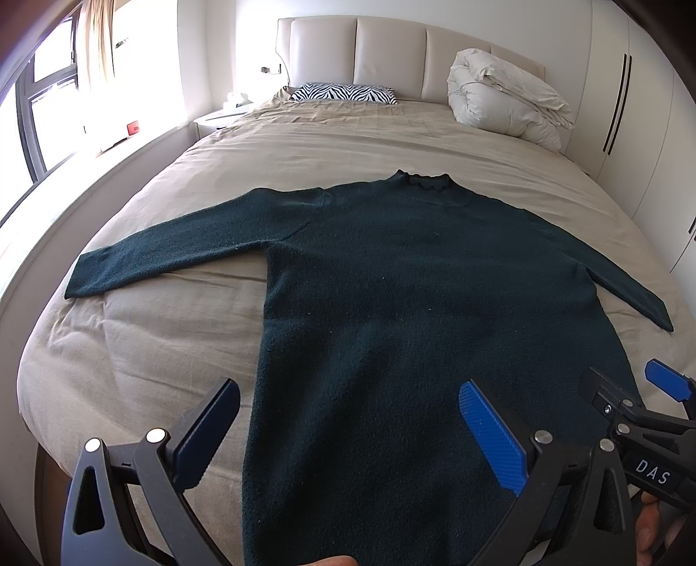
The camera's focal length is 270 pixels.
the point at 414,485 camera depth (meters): 0.15
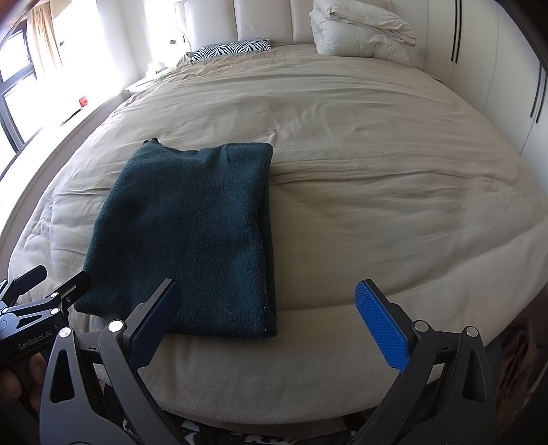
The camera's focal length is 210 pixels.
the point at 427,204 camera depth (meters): 0.24
